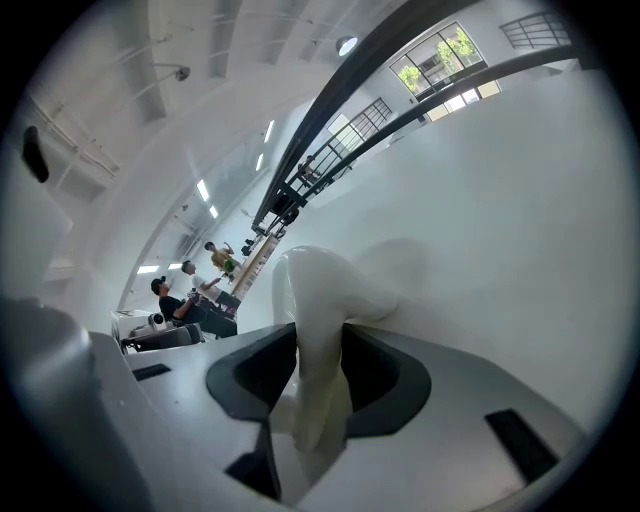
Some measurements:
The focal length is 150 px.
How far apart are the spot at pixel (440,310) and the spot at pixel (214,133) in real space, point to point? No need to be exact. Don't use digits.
three hundred fifty-one centimetres
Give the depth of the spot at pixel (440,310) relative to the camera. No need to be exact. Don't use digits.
eight centimetres
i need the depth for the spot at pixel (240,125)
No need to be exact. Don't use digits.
two hundred twenty centimetres
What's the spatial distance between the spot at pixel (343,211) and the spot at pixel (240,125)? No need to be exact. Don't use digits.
three hundred forty-three centimetres
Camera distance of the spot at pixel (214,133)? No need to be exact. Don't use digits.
one hundred ninety-six centimetres
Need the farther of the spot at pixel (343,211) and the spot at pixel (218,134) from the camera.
the spot at pixel (218,134)
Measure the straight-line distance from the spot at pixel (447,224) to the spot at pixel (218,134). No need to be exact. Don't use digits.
three hundred forty-six centimetres
